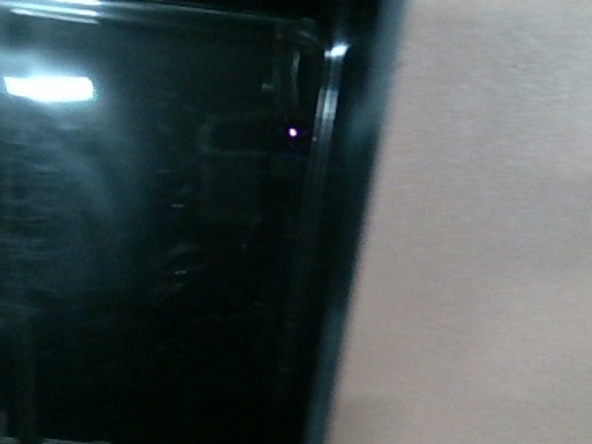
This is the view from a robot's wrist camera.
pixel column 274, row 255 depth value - 8.1 inches
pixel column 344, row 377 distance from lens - 8.4 inches
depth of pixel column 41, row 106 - 7.9 inches
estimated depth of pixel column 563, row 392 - 8.3 inches
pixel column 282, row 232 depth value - 8.1 inches
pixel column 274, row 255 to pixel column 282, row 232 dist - 0.3 inches
